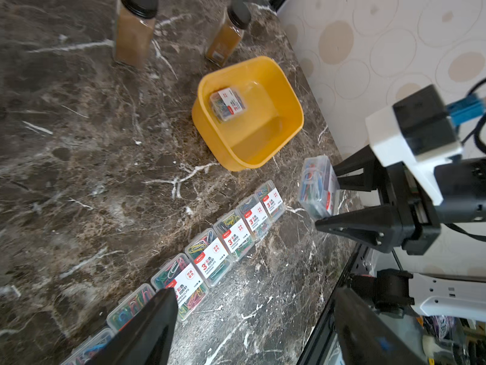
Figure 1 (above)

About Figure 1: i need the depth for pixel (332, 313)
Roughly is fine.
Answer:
approx. 47 cm
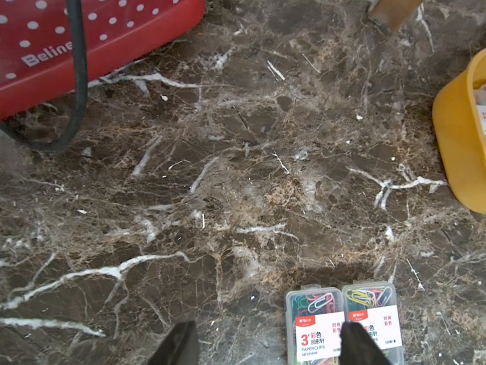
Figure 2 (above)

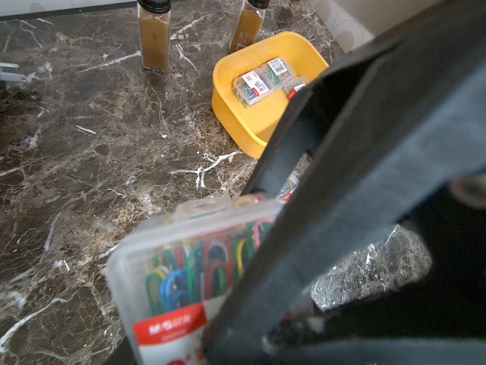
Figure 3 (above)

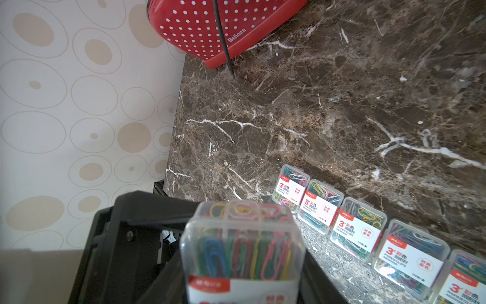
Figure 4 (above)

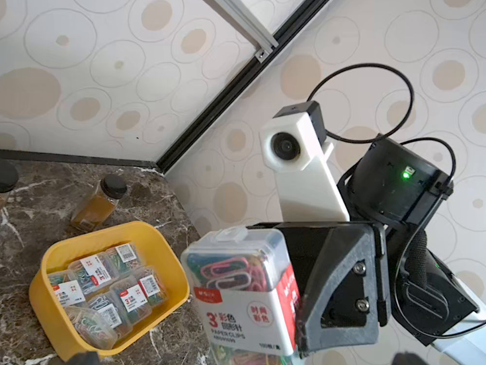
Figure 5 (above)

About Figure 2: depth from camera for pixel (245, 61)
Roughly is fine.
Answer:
approx. 30 cm
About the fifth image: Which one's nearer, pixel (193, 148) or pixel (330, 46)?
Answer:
pixel (330, 46)
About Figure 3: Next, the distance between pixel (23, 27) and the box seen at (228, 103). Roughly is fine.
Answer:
approx. 32 cm
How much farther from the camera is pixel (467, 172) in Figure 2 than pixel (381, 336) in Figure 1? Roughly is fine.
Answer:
20 cm
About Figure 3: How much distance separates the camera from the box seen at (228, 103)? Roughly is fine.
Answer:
approx. 30 cm
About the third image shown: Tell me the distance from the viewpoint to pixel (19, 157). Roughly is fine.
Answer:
approx. 24 cm
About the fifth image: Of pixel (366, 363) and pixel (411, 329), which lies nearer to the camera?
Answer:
pixel (411, 329)
